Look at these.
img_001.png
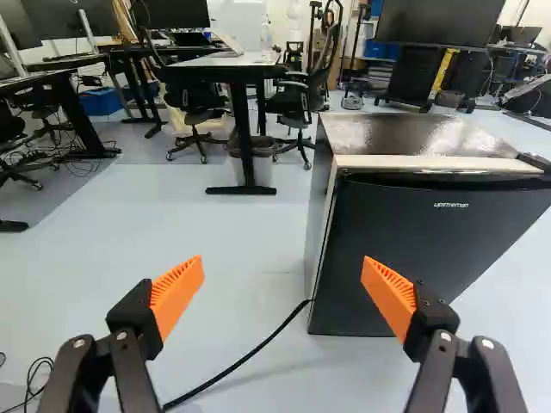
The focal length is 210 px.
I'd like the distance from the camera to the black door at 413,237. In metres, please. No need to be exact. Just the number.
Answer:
0.48
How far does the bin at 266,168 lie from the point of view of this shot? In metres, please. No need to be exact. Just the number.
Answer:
1.58
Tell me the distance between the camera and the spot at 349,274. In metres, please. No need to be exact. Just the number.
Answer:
0.59
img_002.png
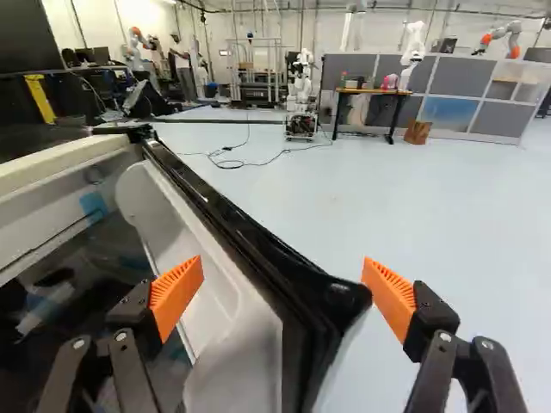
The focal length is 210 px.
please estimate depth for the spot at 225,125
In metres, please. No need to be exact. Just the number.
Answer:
4.00
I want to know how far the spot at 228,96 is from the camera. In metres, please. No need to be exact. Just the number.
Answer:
6.10
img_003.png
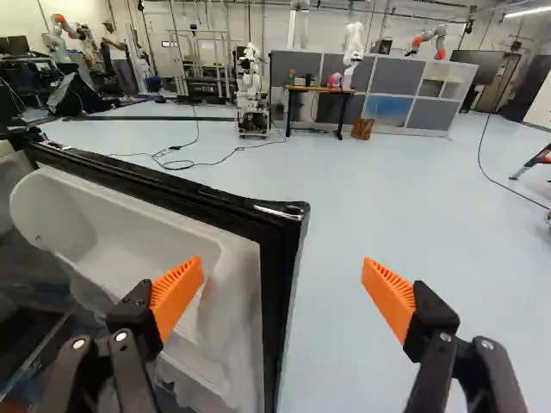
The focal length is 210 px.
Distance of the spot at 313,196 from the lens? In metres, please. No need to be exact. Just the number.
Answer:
1.83
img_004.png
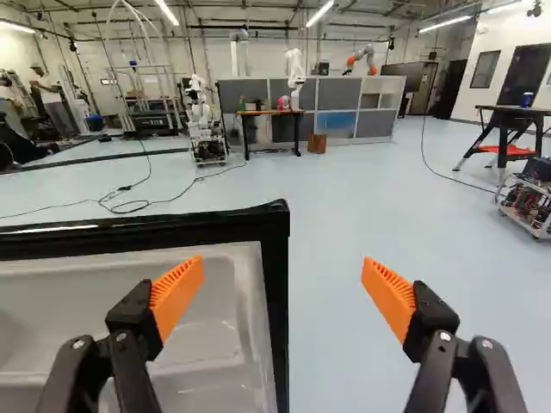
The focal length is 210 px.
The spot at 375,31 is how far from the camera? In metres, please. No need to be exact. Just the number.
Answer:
6.60
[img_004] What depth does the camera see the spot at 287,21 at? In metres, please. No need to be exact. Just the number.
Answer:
6.24
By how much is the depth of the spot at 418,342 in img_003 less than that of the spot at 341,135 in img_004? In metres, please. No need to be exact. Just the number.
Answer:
3.90
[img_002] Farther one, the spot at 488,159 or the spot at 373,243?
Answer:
spot at 488,159
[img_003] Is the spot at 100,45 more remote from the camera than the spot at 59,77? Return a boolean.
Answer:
true
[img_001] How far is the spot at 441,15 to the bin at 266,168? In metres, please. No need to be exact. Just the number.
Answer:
3.49
